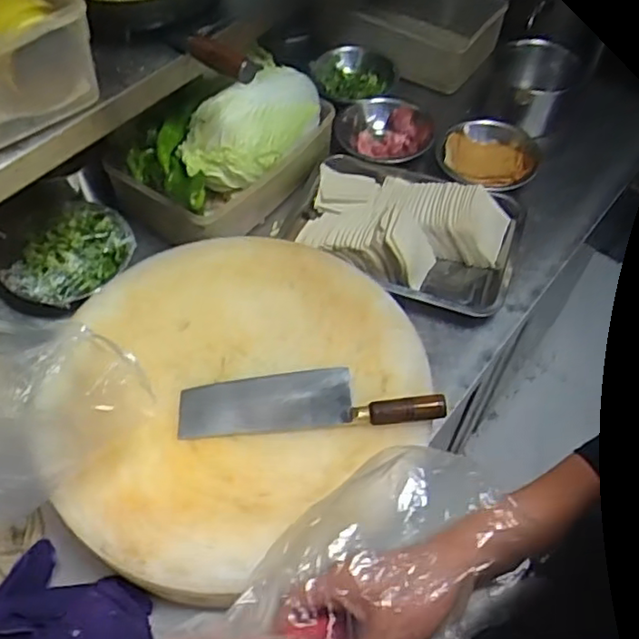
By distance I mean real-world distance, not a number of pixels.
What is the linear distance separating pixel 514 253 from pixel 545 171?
211 mm

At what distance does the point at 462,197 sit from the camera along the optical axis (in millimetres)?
1052

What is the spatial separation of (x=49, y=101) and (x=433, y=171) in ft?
2.084

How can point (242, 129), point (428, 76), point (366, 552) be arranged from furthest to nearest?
point (428, 76) → point (242, 129) → point (366, 552)

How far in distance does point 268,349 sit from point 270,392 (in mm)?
60

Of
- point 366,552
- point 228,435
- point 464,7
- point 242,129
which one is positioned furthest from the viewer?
point 464,7

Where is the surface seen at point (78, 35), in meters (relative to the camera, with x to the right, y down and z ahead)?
(-0.256, -0.301, 0.687)

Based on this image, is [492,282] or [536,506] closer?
[536,506]

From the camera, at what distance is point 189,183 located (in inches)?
36.53

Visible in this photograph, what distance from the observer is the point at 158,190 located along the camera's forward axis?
956mm

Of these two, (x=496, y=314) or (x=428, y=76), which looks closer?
(x=496, y=314)

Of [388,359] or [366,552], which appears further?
[388,359]

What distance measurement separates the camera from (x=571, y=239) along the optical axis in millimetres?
1072

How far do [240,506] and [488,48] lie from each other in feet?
3.684

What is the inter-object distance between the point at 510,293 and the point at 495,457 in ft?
3.118

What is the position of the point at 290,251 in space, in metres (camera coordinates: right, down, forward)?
(-0.041, -0.096, 0.919)

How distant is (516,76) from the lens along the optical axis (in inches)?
50.81

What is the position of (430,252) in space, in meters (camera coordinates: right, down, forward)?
(0.178, -0.107, 1.037)

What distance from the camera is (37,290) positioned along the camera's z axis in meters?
0.908

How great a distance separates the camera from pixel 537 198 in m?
1.084

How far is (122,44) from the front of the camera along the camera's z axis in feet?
2.665

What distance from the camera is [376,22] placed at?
1.176m

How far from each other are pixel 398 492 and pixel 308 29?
1.167 m
